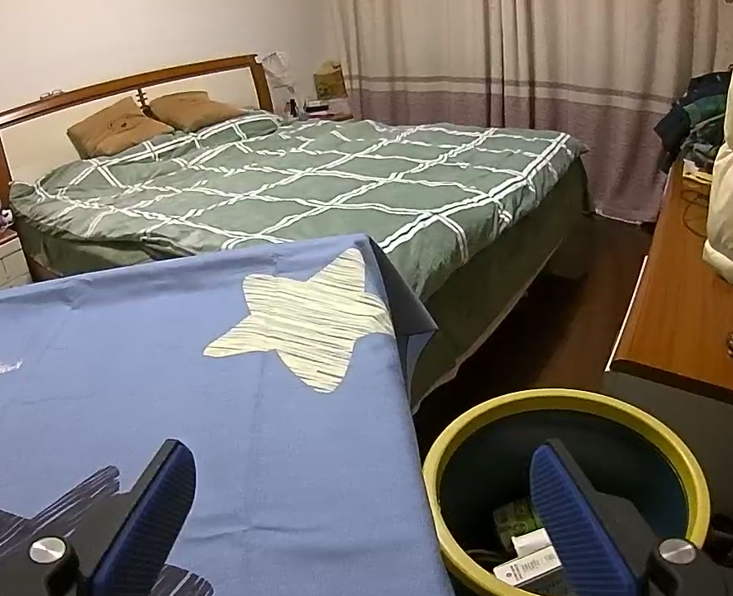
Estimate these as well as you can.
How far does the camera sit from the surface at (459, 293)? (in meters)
1.234

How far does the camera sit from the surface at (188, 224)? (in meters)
1.329

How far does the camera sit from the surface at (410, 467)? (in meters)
0.321

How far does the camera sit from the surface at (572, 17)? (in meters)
2.459

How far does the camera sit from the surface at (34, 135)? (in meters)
2.053

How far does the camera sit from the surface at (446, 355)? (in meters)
1.229

